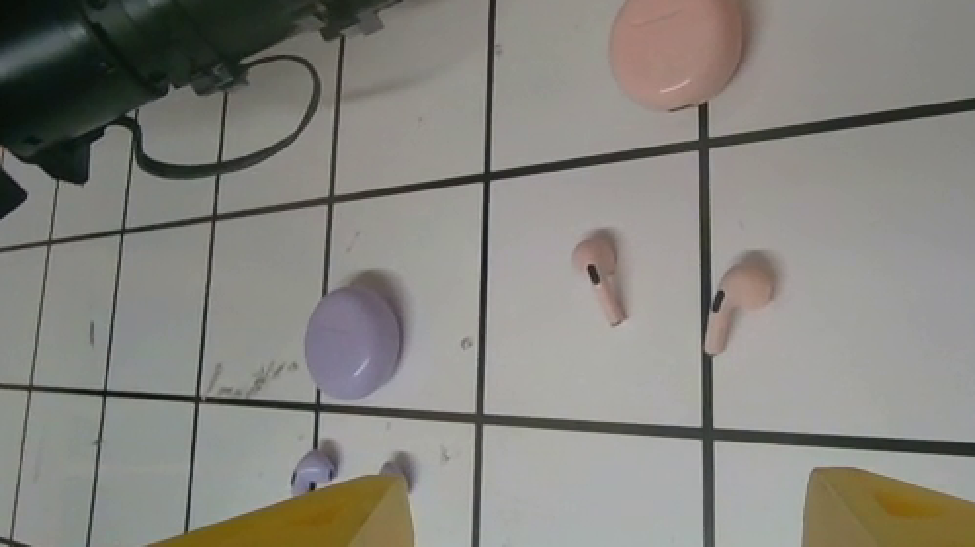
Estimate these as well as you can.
Input: If the lilac charging case at pixel (352,325) were picked up and set down at the pale pink earbud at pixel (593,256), which way would it have moved across the image: left or right?
Output: right
Input: The pink charging case at pixel (675,47) to the right of the gripper? Reply YES or NO.
Output: YES
Input: Which way in the image, up or down, should the robot move the lilac charging case at pixel (352,325) to put it at the pink charging case at pixel (675,47)?
Output: up
Input: Does the pale pink earbud need to move down or up in the image so that it reaches the pink charging case at pixel (675,47)?
Output: up
